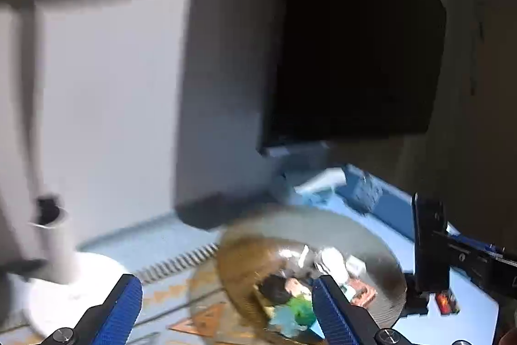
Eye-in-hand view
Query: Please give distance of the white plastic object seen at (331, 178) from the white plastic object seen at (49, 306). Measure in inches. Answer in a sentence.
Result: Measured in 3D, the distance from the white plastic object seen at (331, 178) to the white plastic object seen at (49, 306) is 22.4 in.
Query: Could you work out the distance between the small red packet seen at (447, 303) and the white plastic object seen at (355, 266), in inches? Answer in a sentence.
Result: The distance separating the small red packet seen at (447, 303) and the white plastic object seen at (355, 266) is roughly 8.4 in.
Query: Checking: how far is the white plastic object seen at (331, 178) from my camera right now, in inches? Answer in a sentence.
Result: The photo places the white plastic object seen at (331, 178) at a depth of 22.8 in.
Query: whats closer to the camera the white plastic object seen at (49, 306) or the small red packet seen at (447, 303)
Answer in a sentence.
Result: The white plastic object seen at (49, 306) and the small red packet seen at (447, 303) differ in depth, and the closer of them is the white plastic object.
